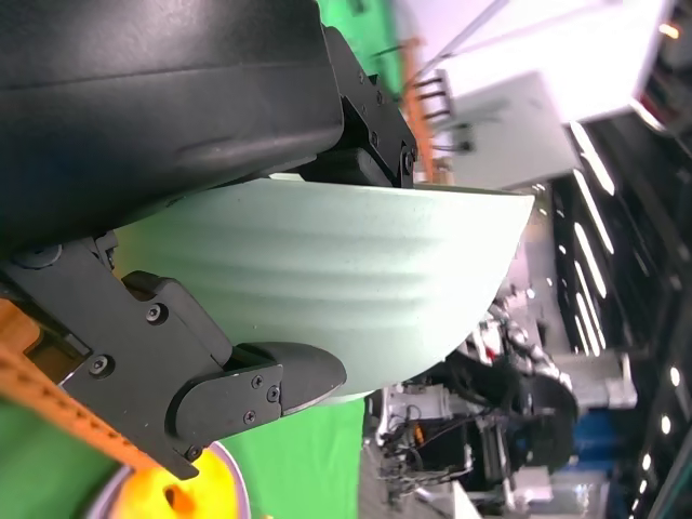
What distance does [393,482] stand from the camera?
2726 mm

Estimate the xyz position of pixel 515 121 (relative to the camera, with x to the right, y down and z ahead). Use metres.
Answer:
(0.473, -0.408, 1.250)

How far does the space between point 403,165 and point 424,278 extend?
1.71 inches

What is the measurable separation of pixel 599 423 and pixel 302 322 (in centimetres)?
530.2

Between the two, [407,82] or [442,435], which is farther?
[442,435]

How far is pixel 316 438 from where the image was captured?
0.634 metres

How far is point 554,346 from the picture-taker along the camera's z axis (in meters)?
4.719

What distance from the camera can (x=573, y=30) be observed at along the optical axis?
1427mm

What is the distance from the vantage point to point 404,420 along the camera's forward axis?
104.88 inches

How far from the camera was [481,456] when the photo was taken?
3.074m

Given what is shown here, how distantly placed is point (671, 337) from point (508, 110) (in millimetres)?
3831

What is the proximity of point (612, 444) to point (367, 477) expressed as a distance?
10.894 feet

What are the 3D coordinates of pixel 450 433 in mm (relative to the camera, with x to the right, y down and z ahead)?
(669, 1203, 2965)

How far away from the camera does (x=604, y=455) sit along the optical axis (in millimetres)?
4340

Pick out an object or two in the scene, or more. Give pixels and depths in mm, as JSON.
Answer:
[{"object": "bowl", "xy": [357, 271], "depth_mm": 130}]

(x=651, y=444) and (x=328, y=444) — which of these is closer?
(x=328, y=444)

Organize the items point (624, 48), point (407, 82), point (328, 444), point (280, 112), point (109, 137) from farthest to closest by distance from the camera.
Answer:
1. point (624, 48)
2. point (407, 82)
3. point (328, 444)
4. point (280, 112)
5. point (109, 137)

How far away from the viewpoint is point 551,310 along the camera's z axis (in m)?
4.834
